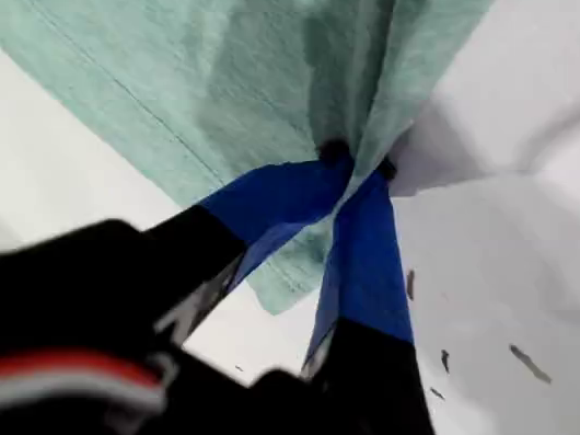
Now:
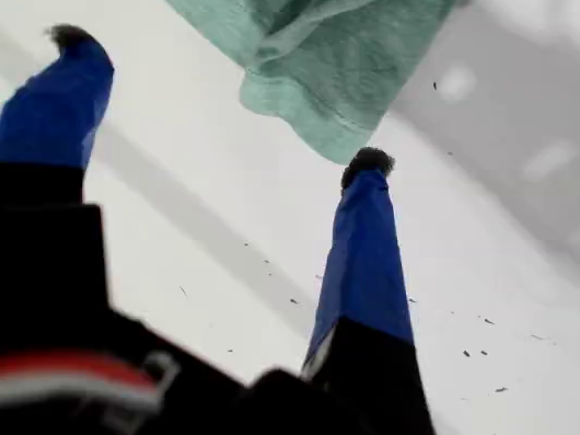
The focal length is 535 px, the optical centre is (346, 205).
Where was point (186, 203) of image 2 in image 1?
out of view
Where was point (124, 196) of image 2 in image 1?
out of view
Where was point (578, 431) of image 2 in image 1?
out of view
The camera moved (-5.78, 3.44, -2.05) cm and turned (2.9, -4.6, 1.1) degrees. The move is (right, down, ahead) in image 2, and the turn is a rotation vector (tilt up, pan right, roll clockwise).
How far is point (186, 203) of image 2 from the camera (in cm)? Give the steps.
Match in image 1: out of view, so can't triangulate
Depth by eye ≈ 23.9 cm
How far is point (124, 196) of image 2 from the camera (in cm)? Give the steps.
Match in image 1: out of view, so can't triangulate
Depth by eye ≈ 25.4 cm
